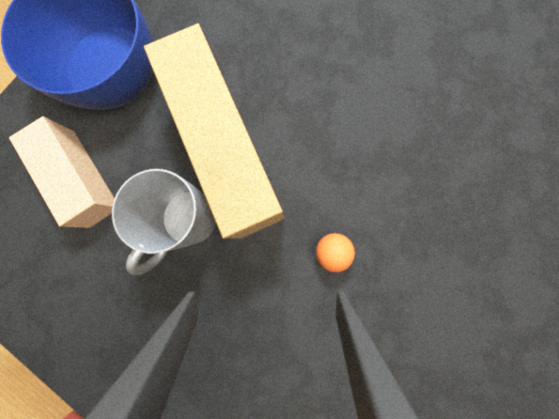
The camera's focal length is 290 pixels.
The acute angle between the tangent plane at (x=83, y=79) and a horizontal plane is 0 deg.
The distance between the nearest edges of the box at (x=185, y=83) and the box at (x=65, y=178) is 12.4 centimeters.
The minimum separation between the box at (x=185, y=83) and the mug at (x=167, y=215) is 1.0 centimeters.
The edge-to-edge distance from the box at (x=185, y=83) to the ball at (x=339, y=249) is 4.8 centimeters.
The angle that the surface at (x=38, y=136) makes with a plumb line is 90 deg.
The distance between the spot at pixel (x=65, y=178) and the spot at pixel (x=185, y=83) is 17.6 centimeters.
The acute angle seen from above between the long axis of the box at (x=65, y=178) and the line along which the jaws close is 56 deg.
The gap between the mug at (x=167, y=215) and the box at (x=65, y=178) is 5.2 centimeters.
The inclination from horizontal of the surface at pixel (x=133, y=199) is 88 deg.
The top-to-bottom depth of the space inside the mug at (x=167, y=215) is 9.6 centimeters.
